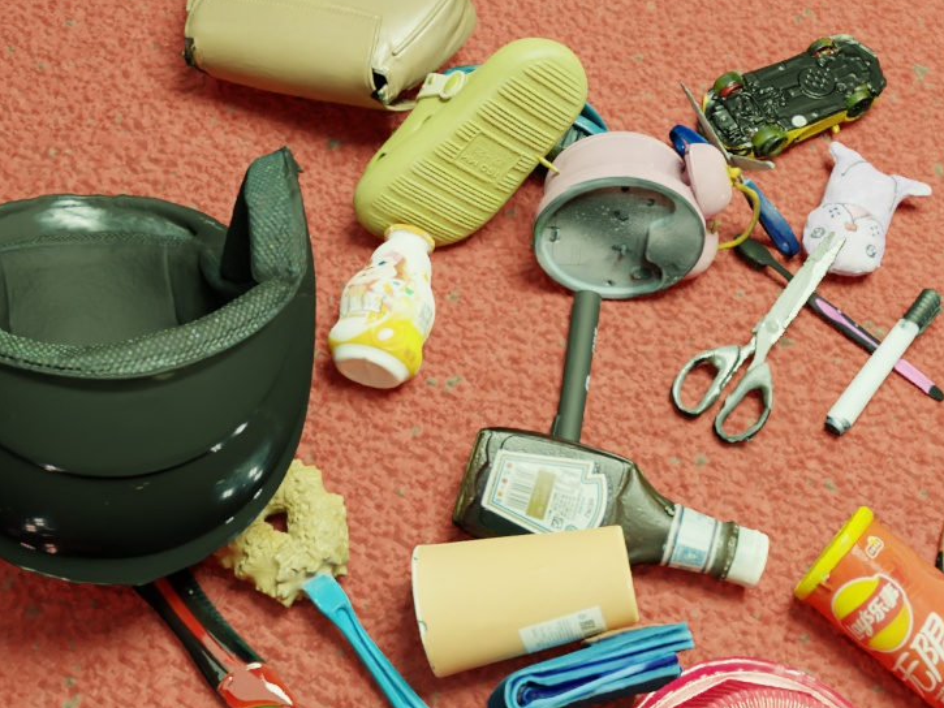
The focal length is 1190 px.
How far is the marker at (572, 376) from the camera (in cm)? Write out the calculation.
Edge pixels: (590, 290), (565, 440)
Actual size across the line of sight ≈ 10.4 cm
Apparent size = √((590 − 565)² + (440 − 290)²) = 152 px
Distance from the camera = focal length × actual size / apparent size = 1190 × 10.4 / 152 = 81.4 cm
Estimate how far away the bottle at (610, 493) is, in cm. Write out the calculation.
Edge pixels: (462, 481), (767, 537)
Actual size across the line of sight ≈ 19.6 cm
Apparent size = √((767 − 462)² + (537 − 481)²) = 310 px
Distance from the camera = focal length × actual size / apparent size = 1190 × 19.6 / 310 = 75.2 cm
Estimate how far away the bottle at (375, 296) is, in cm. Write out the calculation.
Edge pixels: (413, 226), (363, 385)
Actual size across the line of sight ≈ 11.1 cm
Apparent size = √((413 − 363)² + (385 − 226)²) = 167 px
Distance from the camera = focal length × actual size / apparent size = 1190 × 11.1 / 167 = 79.1 cm
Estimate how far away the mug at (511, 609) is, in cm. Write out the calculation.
Edge pixels: (415, 617), (632, 574)
Actual size across the line of sight ≈ 13.0 cm
Apparent size = √((632 − 415)² + (617 − 574)²) = 221 px
Distance from the camera = focal length × actual size / apparent size = 1190 × 13.0 / 221 = 70.0 cm
